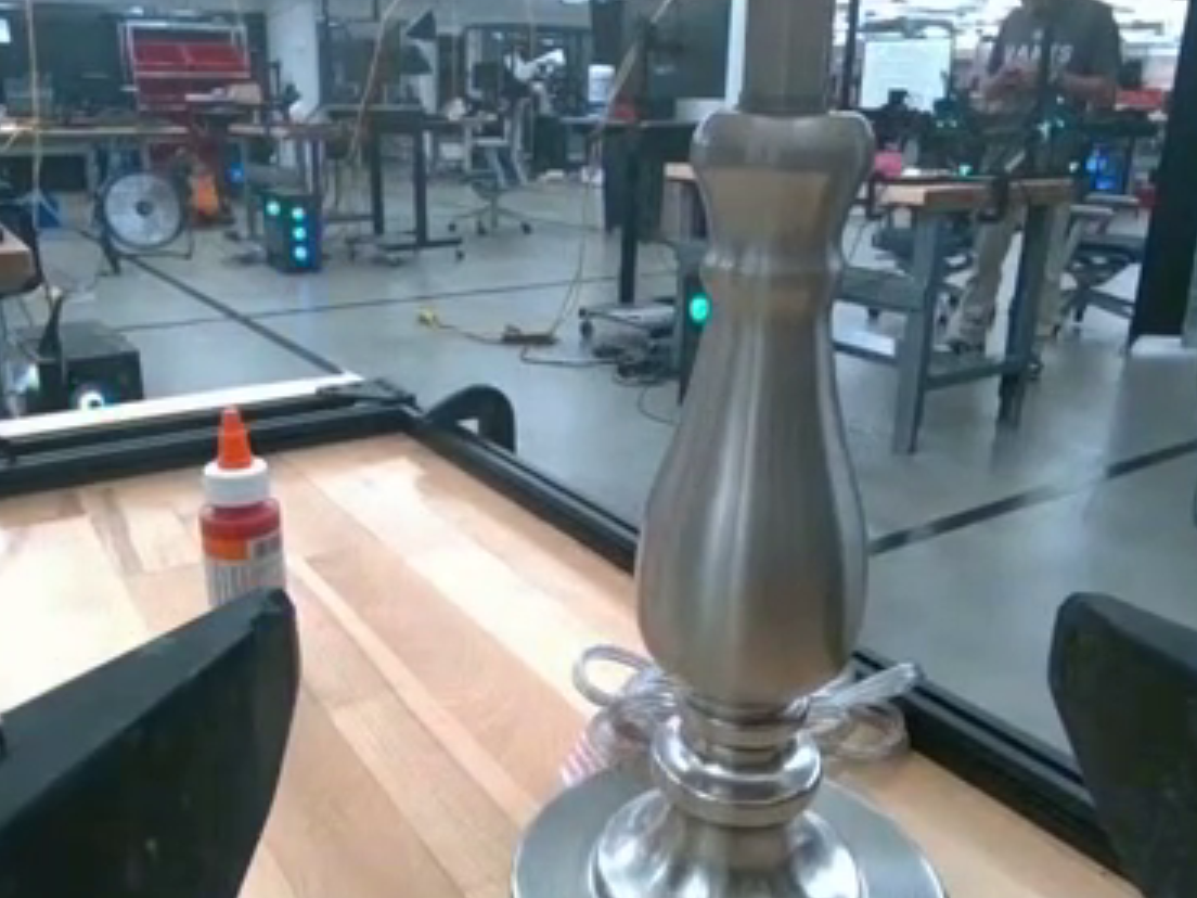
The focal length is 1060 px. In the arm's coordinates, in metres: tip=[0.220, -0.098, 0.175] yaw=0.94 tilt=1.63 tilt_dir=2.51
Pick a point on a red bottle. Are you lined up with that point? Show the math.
Red bottle: at (242, 509)
Going straight down, the gripper lands: below the picture
Error right in the picture: about -0.148 m
Error up in the picture: about 0.333 m
Picture right, in the arm's axes = (cos(yaw), sin(yaw)) = (cos(0.94), sin(0.94)) = (0.590, 0.808)
Picture up, in the arm's axes = (-sin(yaw), cos(yaw)) = (-0.808, 0.590)
Move = error right * picture right + error up * picture up = -0.148 * (0.590, 0.808) + 0.333 * (-0.808, 0.590) = (-0.356, 0.077) m
Goal = tip + move = (0.220, -0.098) + (-0.356, 0.077) = (-0.136, -0.021) m
Length of the move = sqrt((-0.356)^2 + 0.077^2) = 0.364 m
Lined up (within 0.02 m)? 0.364 >= 0.02, so no
